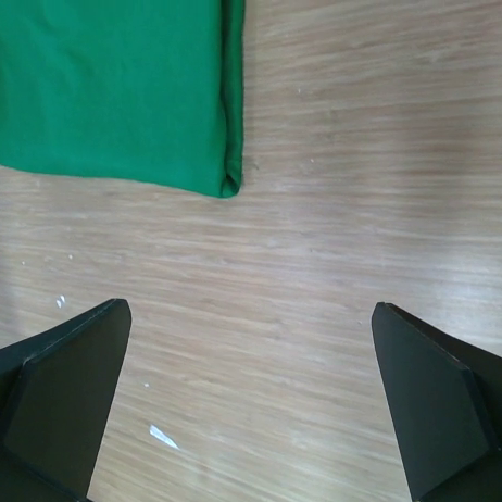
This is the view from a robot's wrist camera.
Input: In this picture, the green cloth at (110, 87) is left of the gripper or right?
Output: left
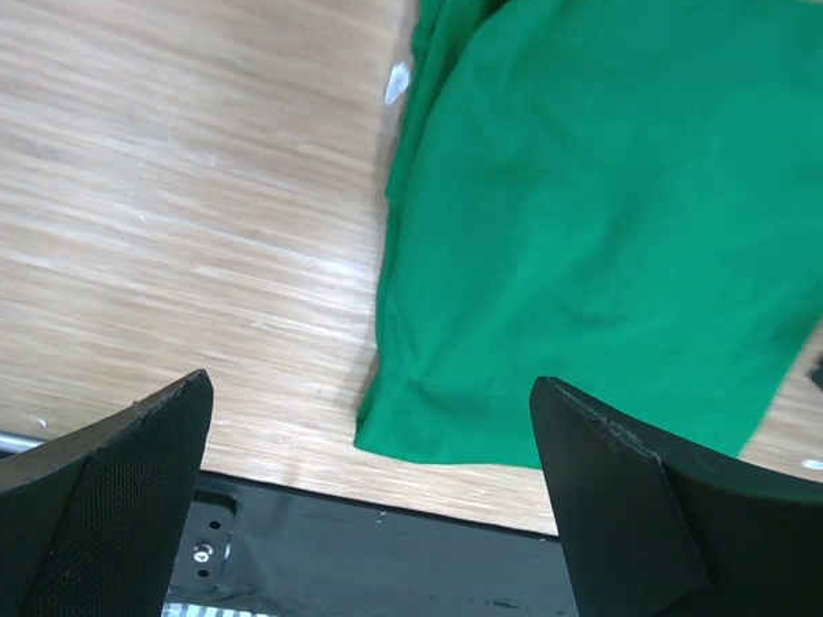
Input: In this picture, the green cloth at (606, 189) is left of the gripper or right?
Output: right
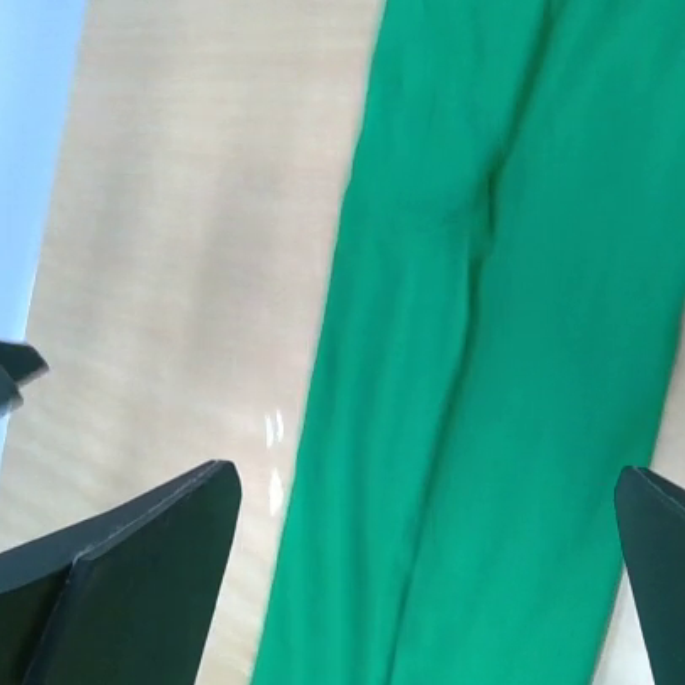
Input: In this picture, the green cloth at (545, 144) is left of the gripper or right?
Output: right
